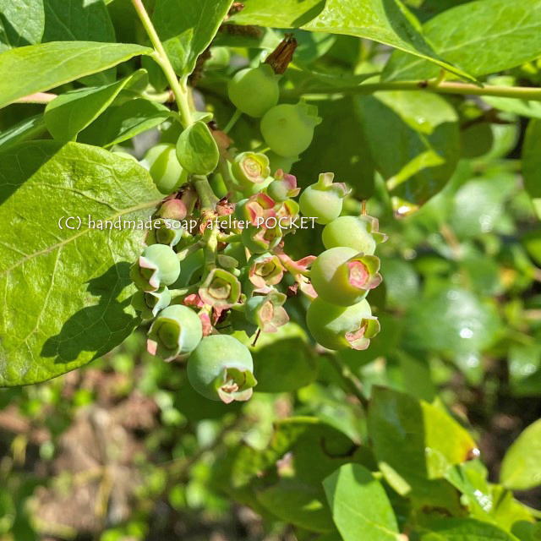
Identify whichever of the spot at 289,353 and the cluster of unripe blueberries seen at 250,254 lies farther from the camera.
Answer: The spot at 289,353, it's more distant.
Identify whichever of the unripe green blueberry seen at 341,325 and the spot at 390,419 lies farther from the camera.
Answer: The spot at 390,419, it's more distant.
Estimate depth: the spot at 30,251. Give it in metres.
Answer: 0.179m from the camera.
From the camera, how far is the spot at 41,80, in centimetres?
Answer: Its depth is about 15.5cm.
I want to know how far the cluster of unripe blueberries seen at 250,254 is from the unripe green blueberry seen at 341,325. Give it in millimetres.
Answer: Just about 21mm.
